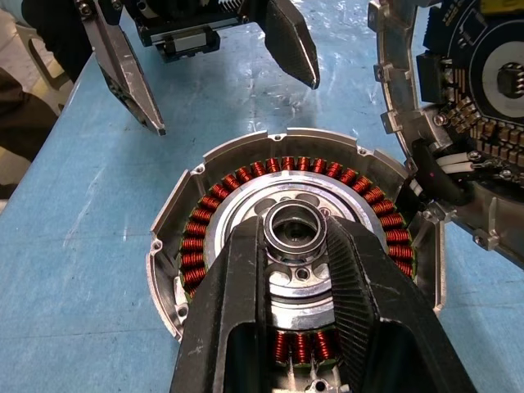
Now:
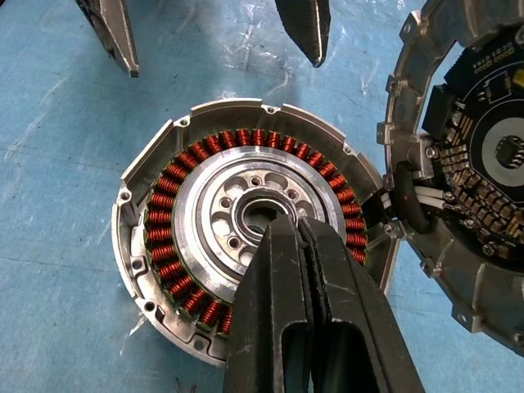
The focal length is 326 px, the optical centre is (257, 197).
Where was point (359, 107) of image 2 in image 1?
[372, 116]
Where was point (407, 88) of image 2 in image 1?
[393, 70]
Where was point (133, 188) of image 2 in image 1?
[168, 242]
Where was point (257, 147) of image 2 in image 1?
[273, 174]
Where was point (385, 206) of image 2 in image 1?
[417, 193]
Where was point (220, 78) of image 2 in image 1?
[233, 130]
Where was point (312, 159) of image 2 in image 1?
[330, 170]
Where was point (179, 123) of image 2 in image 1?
[195, 171]
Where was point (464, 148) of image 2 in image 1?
[468, 100]
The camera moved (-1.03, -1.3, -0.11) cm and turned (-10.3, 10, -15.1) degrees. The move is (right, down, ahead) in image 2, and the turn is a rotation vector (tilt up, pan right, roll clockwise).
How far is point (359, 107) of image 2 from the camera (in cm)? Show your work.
In image 1: (372, 116)
Lens distortion: small
Corrected for the turn = (372, 116) rotated by (10.3, -10, 15.1) degrees = (340, 83)
Disparity in y = 83 − 107 = -24 px
Pixels from centre = 83 − 197 = -114 px
Depth = (focal length × move down − pixels from centre × move ahead) ÷ disparity = (326 × (-1.3) − (-114) × (-0.11)) ÷ (-24) = (-423.8 − 12.54) ÷ (-24) = -436.34 ÷ (-24) = 18.2 cm
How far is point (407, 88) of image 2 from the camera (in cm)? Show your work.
In image 1: (393, 70)
Lens distortion: small
Corrected for the turn = (393, 70) rotated by (10.3, -10, 15.1) degrees = (374, 43)
Disparity in y = 43 − 88 = -45 px
Pixels from centre = 43 − 197 = -154 px
Depth = (focal length × move down − pixels from centre × move ahead) ÷ disparity = (326 × (-1.3) − (-154) × (-0.11)) ÷ (-45) = (-423.8 − 16.94) ÷ (-45) = -440.74 ÷ (-45) = 9.8 cm
